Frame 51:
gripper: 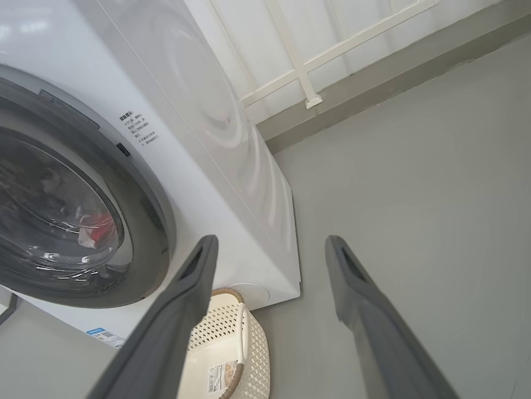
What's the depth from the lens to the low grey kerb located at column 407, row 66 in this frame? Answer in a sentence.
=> The low grey kerb located at column 407, row 66 lies at roughly 98.6 cm from the camera.
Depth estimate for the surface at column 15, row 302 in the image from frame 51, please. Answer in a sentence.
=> The camera is separated from the surface at column 15, row 302 in the image from frame 51 by 152.9 cm.
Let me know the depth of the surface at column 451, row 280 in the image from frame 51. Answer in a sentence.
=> The distance from the camera to the surface at column 451, row 280 in the image from frame 51 comes out to 47.0 cm.
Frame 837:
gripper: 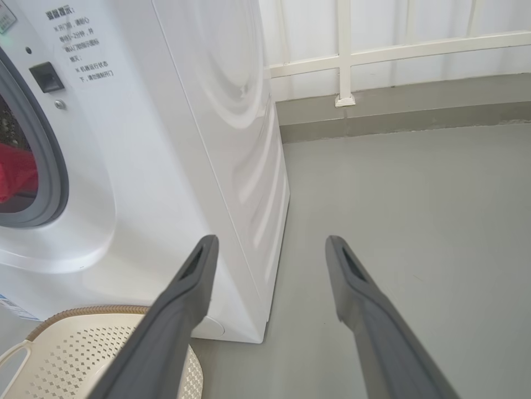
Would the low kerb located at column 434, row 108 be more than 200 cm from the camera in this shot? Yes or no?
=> no
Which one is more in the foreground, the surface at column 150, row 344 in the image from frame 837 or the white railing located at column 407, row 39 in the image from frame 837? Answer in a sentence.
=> Of the surface at column 150, row 344 in the image from frame 837 and the white railing located at column 407, row 39 in the image from frame 837, the one in front from the camera's view is the surface at column 150, row 344 in the image from frame 837.
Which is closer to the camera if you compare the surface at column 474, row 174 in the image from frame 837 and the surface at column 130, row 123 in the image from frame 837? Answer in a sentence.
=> Comparing the surface at column 474, row 174 in the image from frame 837 with the surface at column 130, row 123 in the image from frame 837, the nearer to the camera is the surface at column 130, row 123 in the image from frame 837.
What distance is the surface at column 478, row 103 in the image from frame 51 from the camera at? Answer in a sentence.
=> Judging by eye, the surface at column 478, row 103 in the image from frame 51 is 75.3 cm from the camera.
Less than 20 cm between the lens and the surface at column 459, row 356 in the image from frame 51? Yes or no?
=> no
